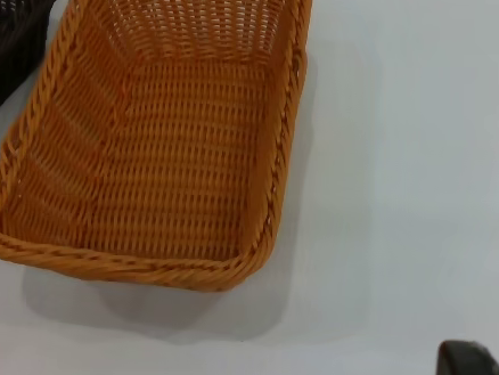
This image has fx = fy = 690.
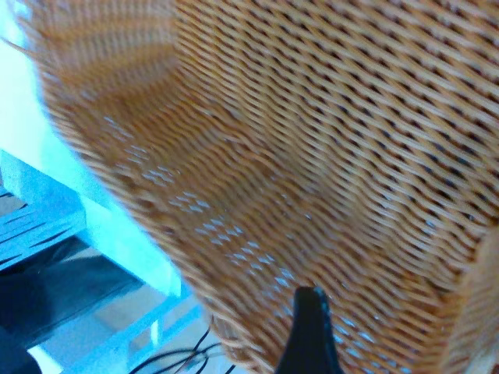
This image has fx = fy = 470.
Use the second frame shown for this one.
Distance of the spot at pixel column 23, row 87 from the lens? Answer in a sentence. The camera depth at the spot at pixel column 23, row 87 is 565 mm.
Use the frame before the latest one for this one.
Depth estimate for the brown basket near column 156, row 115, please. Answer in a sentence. The brown basket near column 156, row 115 sits 599 mm from the camera.
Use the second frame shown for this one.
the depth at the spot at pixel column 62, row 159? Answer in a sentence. The distance from the camera to the spot at pixel column 62, row 159 comes out to 569 mm.
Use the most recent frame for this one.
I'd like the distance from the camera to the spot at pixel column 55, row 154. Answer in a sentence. Seen from the camera, the spot at pixel column 55, row 154 lies at a depth of 574 mm.
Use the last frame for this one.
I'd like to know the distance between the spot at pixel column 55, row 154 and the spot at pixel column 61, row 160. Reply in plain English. Straight-line distance, the spot at pixel column 55, row 154 to the spot at pixel column 61, row 160: 10 mm.
